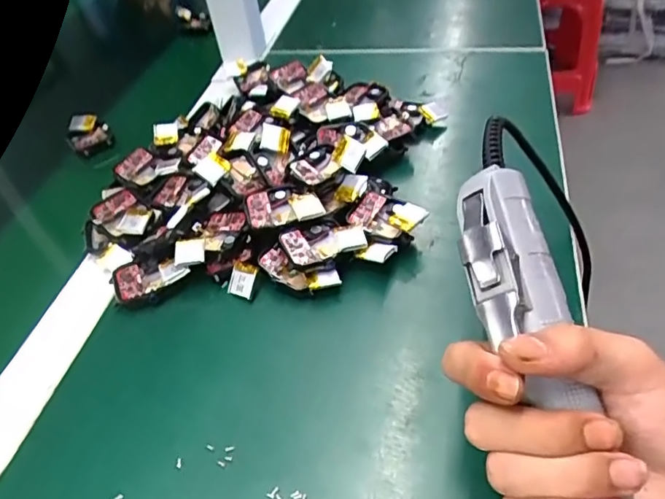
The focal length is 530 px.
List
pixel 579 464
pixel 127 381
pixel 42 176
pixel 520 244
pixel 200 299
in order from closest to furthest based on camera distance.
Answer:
pixel 579 464 → pixel 520 244 → pixel 127 381 → pixel 200 299 → pixel 42 176

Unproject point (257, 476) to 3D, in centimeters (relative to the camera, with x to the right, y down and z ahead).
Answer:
(-3.7, 11.2, 25.9)

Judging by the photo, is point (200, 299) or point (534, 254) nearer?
point (534, 254)

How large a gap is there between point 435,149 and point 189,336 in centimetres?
25.1

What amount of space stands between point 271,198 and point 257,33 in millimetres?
275

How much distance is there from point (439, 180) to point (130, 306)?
0.786ft

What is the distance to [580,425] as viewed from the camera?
189mm

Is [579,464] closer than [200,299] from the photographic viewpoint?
Yes

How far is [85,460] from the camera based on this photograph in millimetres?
271

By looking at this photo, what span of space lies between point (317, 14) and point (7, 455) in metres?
0.55

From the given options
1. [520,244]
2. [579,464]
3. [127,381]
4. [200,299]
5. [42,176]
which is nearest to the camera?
[579,464]

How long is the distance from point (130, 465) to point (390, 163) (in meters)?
0.28

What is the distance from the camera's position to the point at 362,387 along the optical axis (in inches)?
11.39

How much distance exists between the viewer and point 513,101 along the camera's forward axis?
65.9cm

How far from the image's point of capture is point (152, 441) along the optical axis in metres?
0.28

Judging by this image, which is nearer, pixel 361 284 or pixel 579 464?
pixel 579 464

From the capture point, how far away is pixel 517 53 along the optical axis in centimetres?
59.6

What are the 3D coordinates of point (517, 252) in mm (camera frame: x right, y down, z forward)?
(78, 1, 222)

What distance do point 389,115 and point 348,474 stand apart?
291 mm

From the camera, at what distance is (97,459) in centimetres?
27.1

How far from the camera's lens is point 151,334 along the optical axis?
328 millimetres

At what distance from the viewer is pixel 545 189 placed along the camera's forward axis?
340 mm

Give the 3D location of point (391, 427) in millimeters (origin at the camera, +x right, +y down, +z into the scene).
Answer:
(31, 92, 271)
